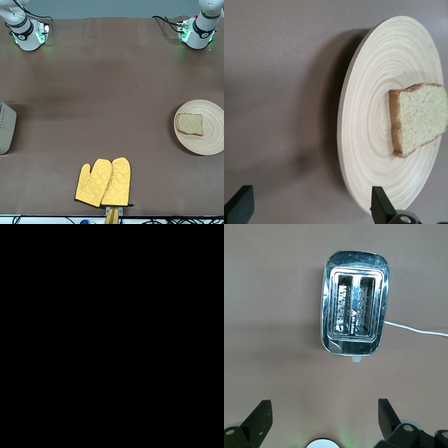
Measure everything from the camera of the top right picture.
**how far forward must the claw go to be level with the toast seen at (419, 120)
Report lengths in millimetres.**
Approximately 194 millimetres.

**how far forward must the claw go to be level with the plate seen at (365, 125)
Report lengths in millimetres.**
Approximately 129 millimetres.

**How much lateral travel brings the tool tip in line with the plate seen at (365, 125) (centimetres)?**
6.8 centimetres to the right.

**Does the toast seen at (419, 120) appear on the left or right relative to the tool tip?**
Right.

